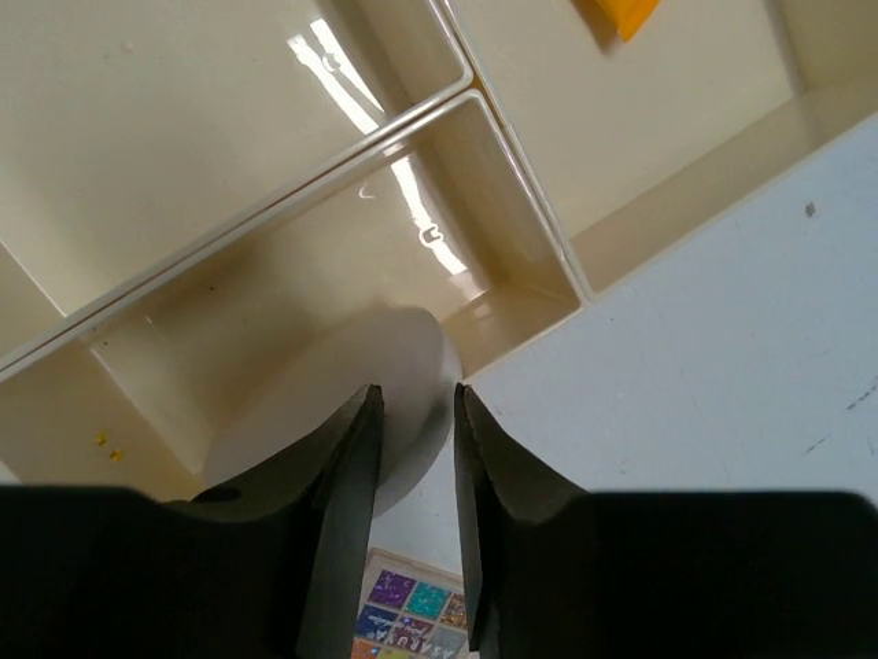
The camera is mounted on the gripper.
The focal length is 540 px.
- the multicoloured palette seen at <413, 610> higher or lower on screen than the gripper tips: lower
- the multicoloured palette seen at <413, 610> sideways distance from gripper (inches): left 0.2
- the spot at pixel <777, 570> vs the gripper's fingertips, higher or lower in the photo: lower
